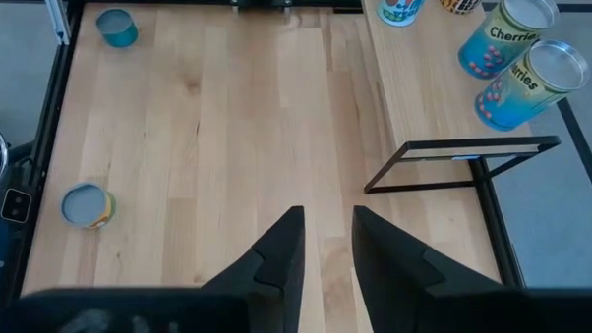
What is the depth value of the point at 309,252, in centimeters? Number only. 49.0
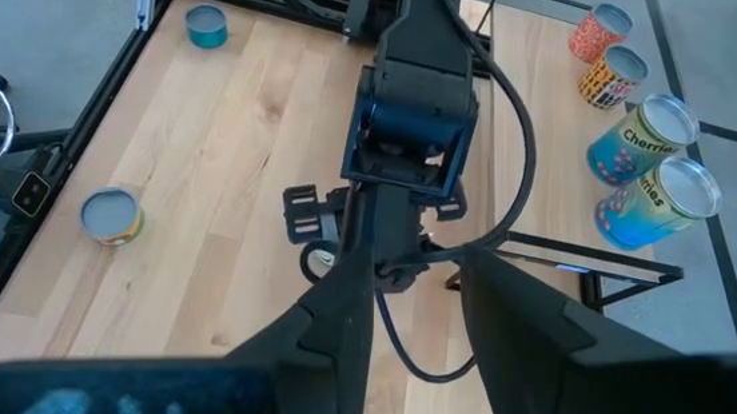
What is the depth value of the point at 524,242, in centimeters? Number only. 42.8
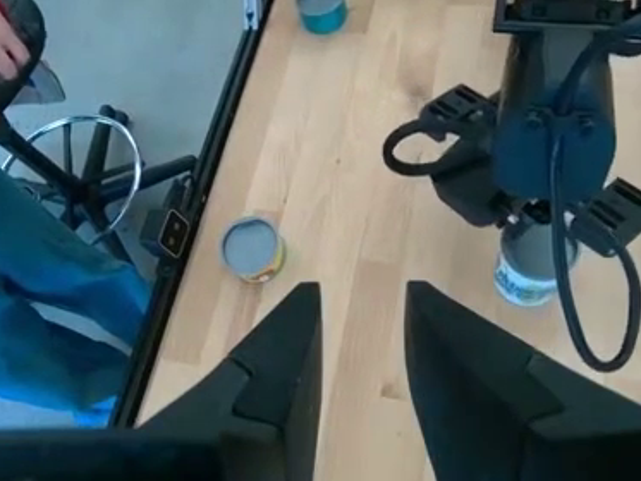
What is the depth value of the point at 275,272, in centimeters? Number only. 59.0
